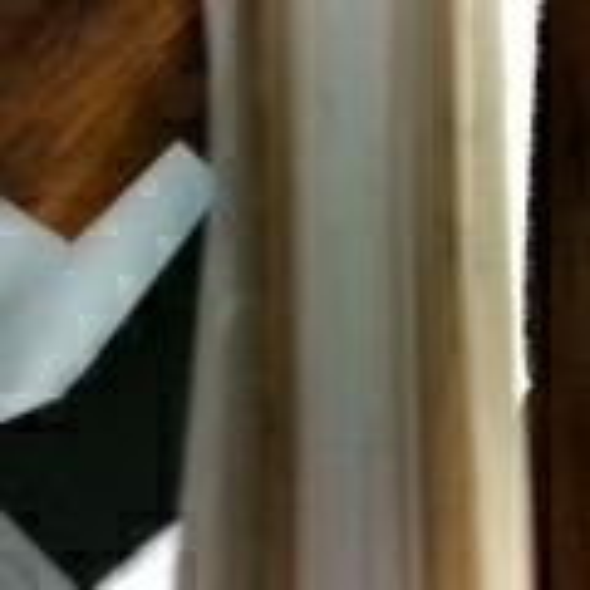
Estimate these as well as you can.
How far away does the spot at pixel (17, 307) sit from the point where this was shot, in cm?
40.0 cm
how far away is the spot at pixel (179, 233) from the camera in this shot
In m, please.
0.524 m
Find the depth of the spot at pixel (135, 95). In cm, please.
35.0 cm
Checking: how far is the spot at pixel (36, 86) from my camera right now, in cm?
30.6 cm
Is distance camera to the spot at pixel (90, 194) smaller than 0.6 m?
Yep
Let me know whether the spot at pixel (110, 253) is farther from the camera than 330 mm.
Yep
